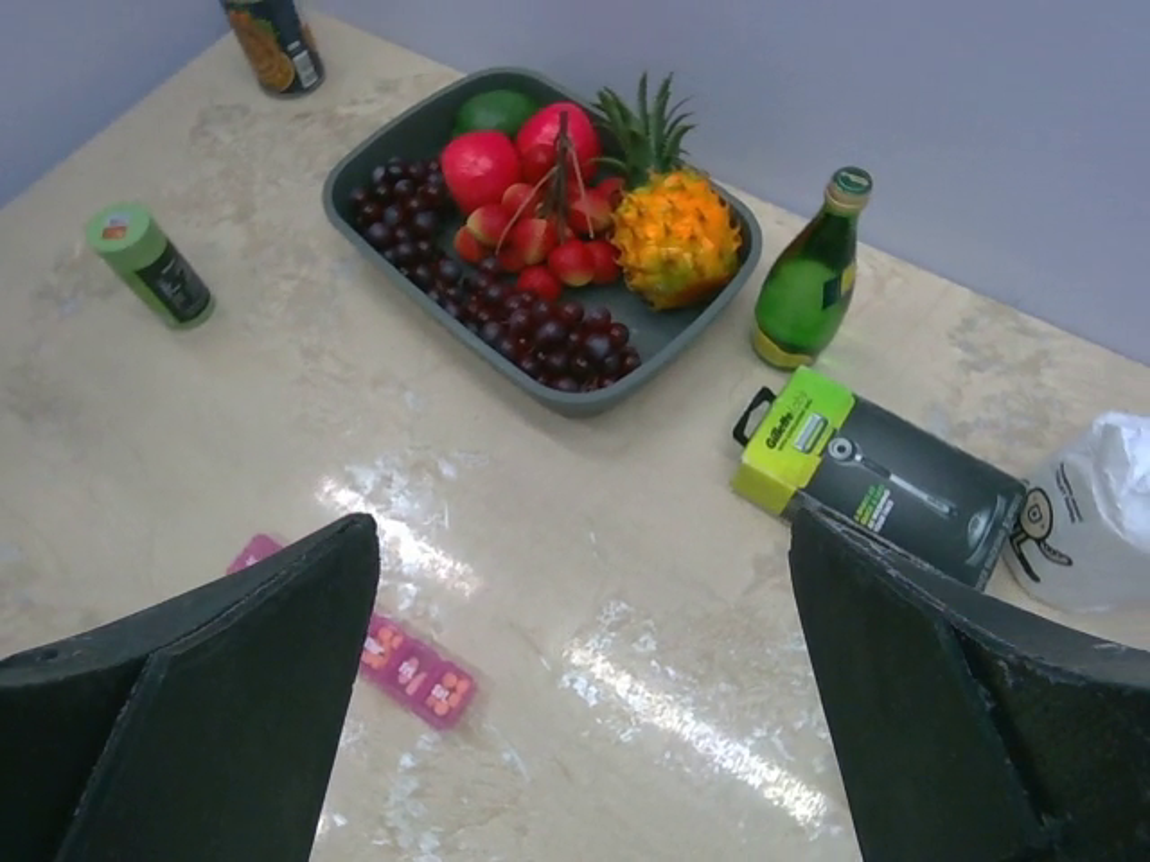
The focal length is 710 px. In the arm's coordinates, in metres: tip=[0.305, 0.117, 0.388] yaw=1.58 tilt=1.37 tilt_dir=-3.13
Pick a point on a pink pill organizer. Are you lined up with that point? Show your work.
Pink pill organizer: at (428, 683)
Spot straight below the gripper: (597, 731)
Error right in the image ~ -0.114 m
Error up in the image ~ 0.027 m
Image right, in the arm's axes = (cos(yaw), sin(yaw)) = (cos(1.58), sin(1.58)) = (-0.009, 1.000)
Image up, in the arm's axes = (-sin(yaw), cos(yaw)) = (-1.000, -0.009)
Move = error right * image right + error up * image up = -0.114 * (-0.009, 1.000) + 0.027 * (-1.000, -0.009) = (-0.026, -0.114) m
Target = tip + move = (0.305, 0.117) + (-0.026, -0.114) = (0.279, 0.003) m
Length of the move = sqrt((-0.026)**2 + (-0.114)**2) = 0.117 m
Lined up (within 0.02 m)? 0.117 >= 0.02, so no
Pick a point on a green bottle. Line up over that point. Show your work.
Green bottle: at (809, 288)
Spot straight below the gripper: (597, 731)
Error right in the image ~ 0.156 m
Error up in the image ~ 0.289 m
Image right, in the arm's axes = (cos(yaw), sin(yaw)) = (cos(1.58), sin(1.58)) = (-0.009, 1.000)
Image up, in the arm's axes = (-sin(yaw), cos(yaw)) = (-1.000, -0.009)
Move = error right * image right + error up * image up = 0.156 * (-0.009, 1.000) + 0.289 * (-1.000, -0.009) = (-0.290, 0.153) m
Target = tip + move = (0.305, 0.117) + (-0.290, 0.153) = (0.015, 0.270) m
Length of the move = sqrt((-0.290)**2 + 0.153**2) = 0.328 m
Lined up before the move (within 0.02 m)? 0.328 >= 0.02, so no
